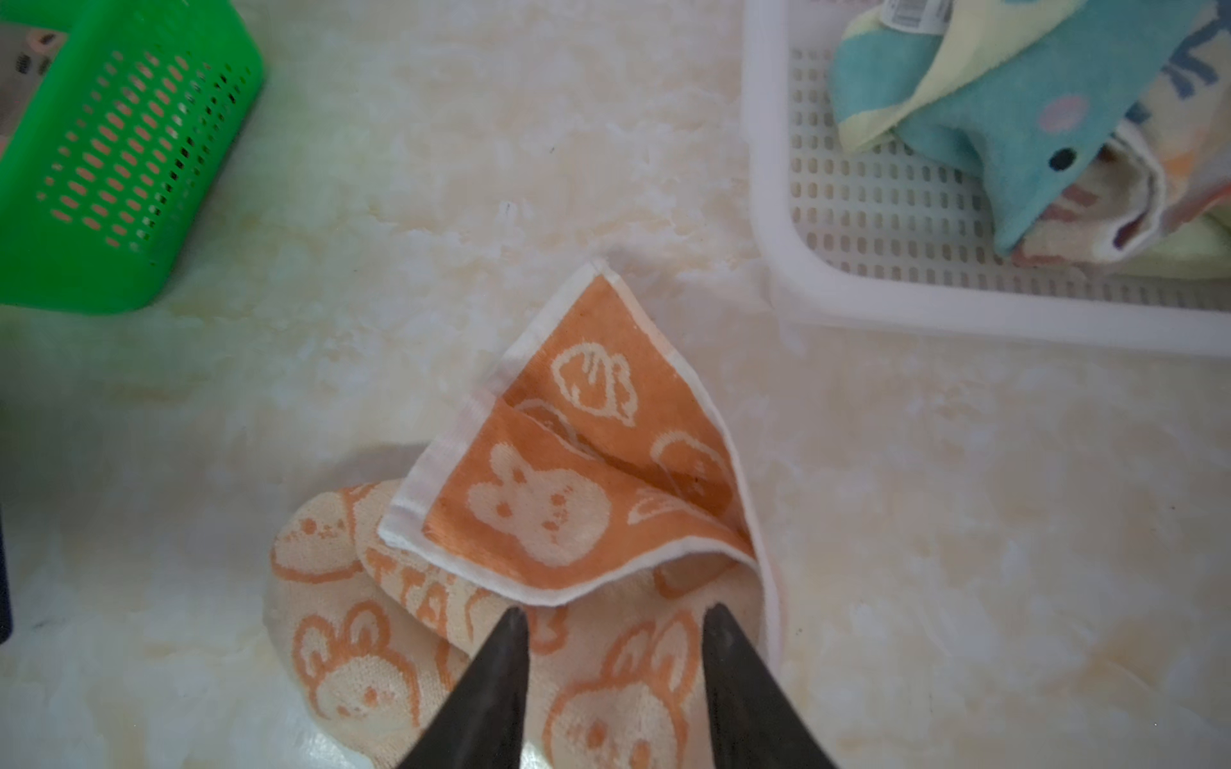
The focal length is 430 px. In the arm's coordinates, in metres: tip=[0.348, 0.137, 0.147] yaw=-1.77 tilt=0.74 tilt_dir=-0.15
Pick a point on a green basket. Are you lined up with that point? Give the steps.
Green basket: pixel (143, 100)
Spot straight below the gripper: (616, 585)
Offset right in the image ≈ -0.241 m
Offset up in the image ≈ 0.217 m
Image right, in the arm's axes = (cos(yaw), sin(yaw)) = (cos(-1.77), sin(-1.77)) = (-0.198, -0.980)
Image up, in the arm's axes = (-sin(yaw), cos(yaw)) = (0.980, -0.198)
Move = offset right × image right + offset up × image up = -0.241 × (-0.198, -0.980) + 0.217 × (0.980, -0.198) = (0.260, 0.193) m
New position = tip + move = (0.348, 0.137) + (0.260, 0.193) = (0.608, 0.330) m
Length of the move = √(0.260² + 0.193²) = 0.324 m
Lined up (within 0.02 m)? 0.324 ≥ 0.02, so no
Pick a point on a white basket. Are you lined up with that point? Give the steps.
White basket: pixel (874, 228)
Spot straight below the gripper: (616, 585)
Offset right in the image ≈ 0.151 m
Offset up in the image ≈ 0.171 m
Image right, in the arm's axes = (cos(yaw), sin(yaw)) = (cos(-1.77), sin(-1.77)) = (-0.198, -0.980)
Image up, in the arm's axes = (-sin(yaw), cos(yaw)) = (0.980, -0.198)
Move = offset right × image right + offset up × image up = 0.151 × (-0.198, -0.980) + 0.171 × (0.980, -0.198) = (0.138, -0.182) m
New position = tip + move = (0.348, 0.137) + (0.138, -0.182) = (0.486, -0.045) m
Length of the move = √(0.138² + (-0.182)²) = 0.228 m
Lined up (within 0.02 m)? 0.228 ≥ 0.02, so no
